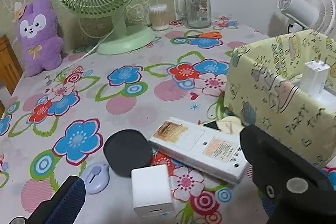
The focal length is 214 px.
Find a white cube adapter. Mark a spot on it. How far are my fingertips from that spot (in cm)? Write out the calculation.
Where the fingertips would meet: at (171, 172), depth ≈ 13.1 cm
White cube adapter: at (150, 194), depth ≈ 19.6 cm
Ahead = object depth − fingertip depth = 19.6 − 13.1 = 6.5 cm
Right of the fingertips ≈ -2.0 cm
Down from the fingertips ≈ 3.9 cm
Distance = √(ahead² + right² + down²) = √(6.5² + (-2.0)² + 3.9²) = 7.8 cm
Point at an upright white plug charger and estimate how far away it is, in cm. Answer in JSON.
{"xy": [313, 78], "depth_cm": 25.7}
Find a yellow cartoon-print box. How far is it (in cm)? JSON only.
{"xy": [274, 97], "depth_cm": 19.8}
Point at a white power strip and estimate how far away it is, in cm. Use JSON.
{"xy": [201, 148], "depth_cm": 21.9}
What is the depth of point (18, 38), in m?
0.476
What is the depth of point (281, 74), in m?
0.295
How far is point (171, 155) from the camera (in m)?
0.243
